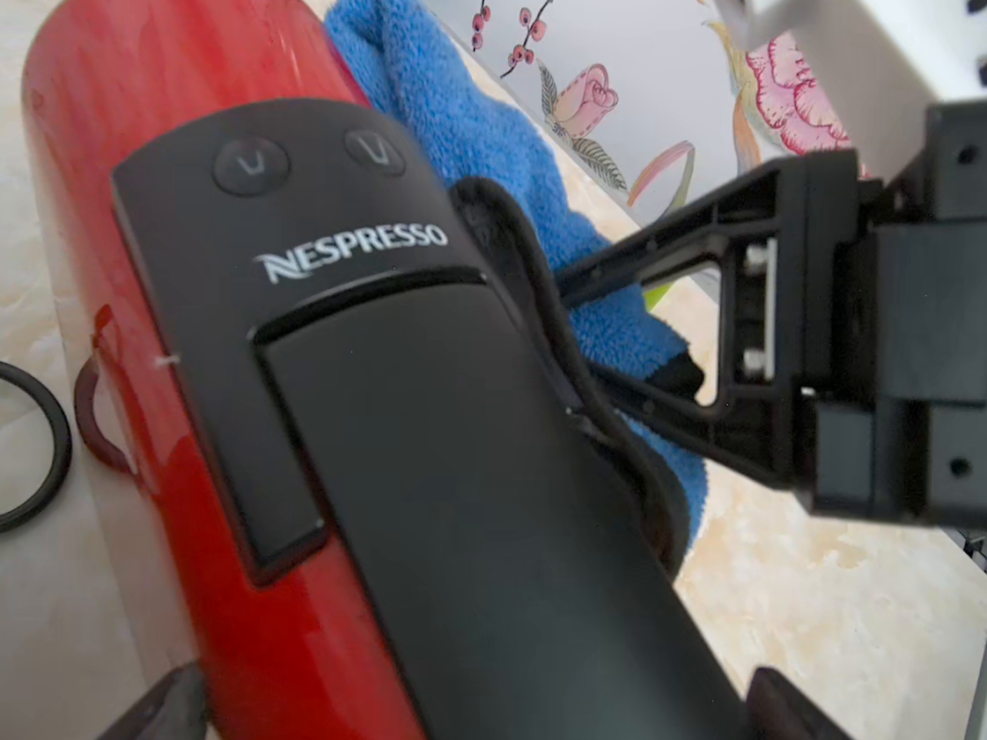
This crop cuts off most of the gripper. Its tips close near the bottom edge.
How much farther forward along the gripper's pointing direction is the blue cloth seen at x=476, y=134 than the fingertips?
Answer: 99 mm
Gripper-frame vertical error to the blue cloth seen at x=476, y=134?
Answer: up 70 mm
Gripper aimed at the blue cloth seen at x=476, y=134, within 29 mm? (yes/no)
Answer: no
